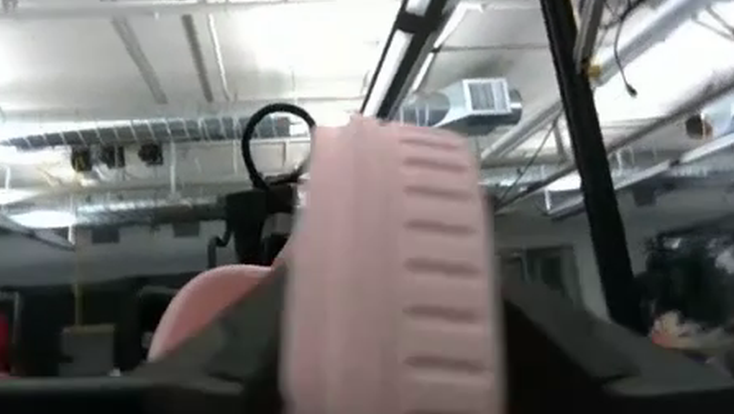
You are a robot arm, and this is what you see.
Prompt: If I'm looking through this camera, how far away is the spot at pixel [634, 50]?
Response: 3.42 m.

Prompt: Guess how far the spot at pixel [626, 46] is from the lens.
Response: 3.45 m.

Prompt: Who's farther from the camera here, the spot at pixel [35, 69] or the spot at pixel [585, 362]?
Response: The spot at pixel [35, 69].

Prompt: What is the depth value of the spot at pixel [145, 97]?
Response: 4.10 m.

